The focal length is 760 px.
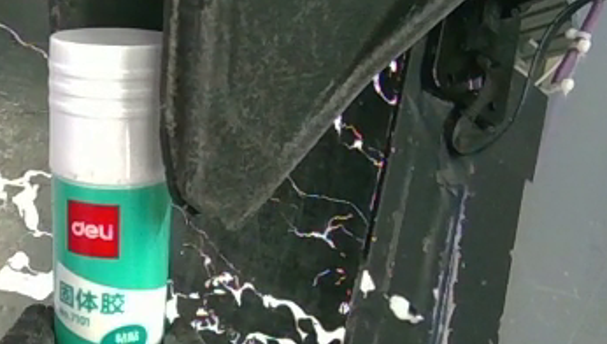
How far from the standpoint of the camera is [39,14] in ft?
1.032

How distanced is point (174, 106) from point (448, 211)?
1.313 feet

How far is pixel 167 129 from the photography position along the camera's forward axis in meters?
0.099

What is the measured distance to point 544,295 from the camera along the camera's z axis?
21.23 inches

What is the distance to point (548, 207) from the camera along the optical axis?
0.555 meters

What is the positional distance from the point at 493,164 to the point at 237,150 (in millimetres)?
435

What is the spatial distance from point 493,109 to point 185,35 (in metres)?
0.441

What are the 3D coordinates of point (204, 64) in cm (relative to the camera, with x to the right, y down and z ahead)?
(-1.2, -1.3, 9.3)

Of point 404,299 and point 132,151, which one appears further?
point 404,299

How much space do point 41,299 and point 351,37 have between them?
23.4cm

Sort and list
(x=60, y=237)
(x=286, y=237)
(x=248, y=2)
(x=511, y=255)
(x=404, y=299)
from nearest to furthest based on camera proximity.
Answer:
(x=248, y=2), (x=60, y=237), (x=286, y=237), (x=404, y=299), (x=511, y=255)

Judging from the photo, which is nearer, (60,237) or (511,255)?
(60,237)

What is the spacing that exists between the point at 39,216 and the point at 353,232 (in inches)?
7.23

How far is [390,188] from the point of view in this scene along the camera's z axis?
1.483 ft

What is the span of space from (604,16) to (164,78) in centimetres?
58.9

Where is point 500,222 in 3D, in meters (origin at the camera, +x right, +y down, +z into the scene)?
(0.119, 0.033, 0.515)

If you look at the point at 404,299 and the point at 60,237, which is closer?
the point at 60,237

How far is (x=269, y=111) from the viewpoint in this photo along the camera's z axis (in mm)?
101

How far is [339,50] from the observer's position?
105 millimetres

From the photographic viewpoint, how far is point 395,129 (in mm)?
462

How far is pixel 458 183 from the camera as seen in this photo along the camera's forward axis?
1.615 feet

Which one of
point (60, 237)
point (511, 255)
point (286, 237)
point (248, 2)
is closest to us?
point (248, 2)

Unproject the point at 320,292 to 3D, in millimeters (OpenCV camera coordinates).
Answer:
(7, 63, 405)
